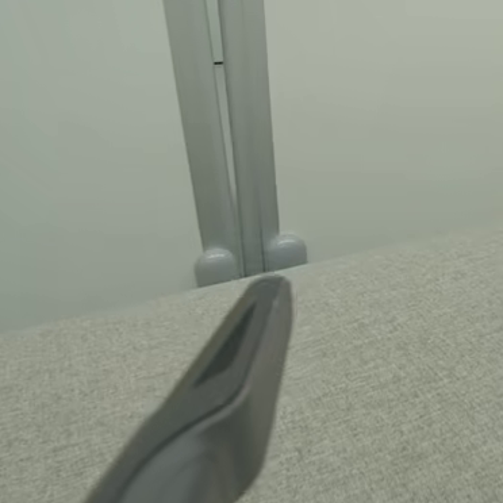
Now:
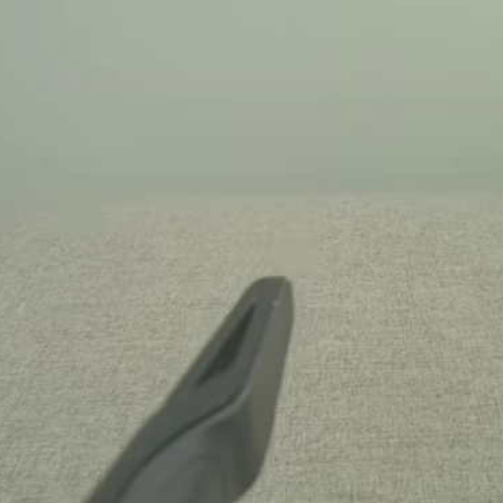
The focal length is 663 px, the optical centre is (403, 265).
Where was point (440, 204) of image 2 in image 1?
out of view
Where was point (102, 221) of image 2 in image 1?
out of view
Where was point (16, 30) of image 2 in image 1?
out of view
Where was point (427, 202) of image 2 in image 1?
out of view
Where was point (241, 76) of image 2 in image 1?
out of view
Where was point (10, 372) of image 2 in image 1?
out of view
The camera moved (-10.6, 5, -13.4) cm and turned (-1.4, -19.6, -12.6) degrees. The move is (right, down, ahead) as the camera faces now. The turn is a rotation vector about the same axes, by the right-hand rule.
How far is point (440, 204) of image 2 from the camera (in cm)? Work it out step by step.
Match in image 1: out of view, so can't triangulate
Depth by eye ≈ 44.0 cm
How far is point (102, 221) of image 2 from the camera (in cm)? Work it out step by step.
Match in image 1: out of view, so can't triangulate
Depth by eye ≈ 41.2 cm
